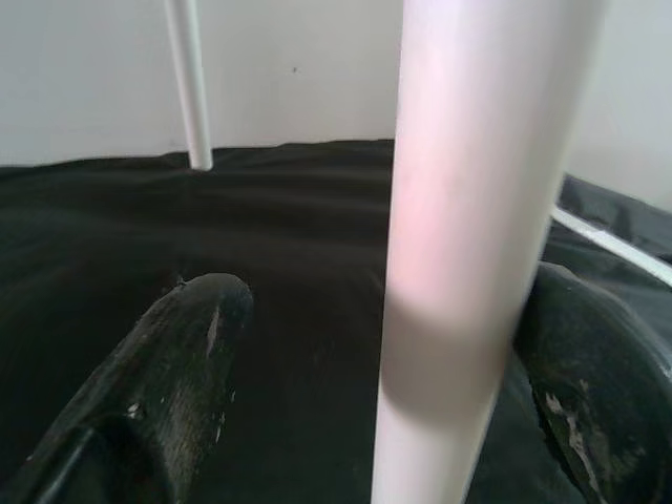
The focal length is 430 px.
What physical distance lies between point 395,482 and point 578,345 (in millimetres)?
64

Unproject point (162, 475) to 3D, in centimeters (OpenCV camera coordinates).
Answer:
(-2.5, 3.3, 6.1)

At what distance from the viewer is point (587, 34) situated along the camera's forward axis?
62 mm

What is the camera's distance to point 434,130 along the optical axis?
0.234 feet

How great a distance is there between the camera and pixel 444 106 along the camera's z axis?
6.9cm

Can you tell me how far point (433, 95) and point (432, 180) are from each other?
0.046 feet

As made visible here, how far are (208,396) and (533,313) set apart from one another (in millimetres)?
62

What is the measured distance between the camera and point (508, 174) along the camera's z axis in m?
0.069

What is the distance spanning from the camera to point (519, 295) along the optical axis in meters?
0.080

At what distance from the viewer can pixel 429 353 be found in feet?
0.280

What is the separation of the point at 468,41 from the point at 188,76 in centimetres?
58.8

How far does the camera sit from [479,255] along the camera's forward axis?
0.075 meters

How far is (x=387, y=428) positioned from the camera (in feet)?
0.339

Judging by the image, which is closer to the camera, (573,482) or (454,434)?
(573,482)

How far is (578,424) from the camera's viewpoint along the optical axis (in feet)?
0.219

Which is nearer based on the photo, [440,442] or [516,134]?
[516,134]

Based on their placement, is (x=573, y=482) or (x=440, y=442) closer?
(x=573, y=482)

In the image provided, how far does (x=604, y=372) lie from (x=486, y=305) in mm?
21

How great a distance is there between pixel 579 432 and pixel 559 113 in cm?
5.0

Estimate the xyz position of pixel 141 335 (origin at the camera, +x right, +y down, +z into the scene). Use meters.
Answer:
(-0.031, 0.014, 0.067)

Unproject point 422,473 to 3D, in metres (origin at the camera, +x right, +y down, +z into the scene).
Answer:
(0.021, 0.056, 0.103)
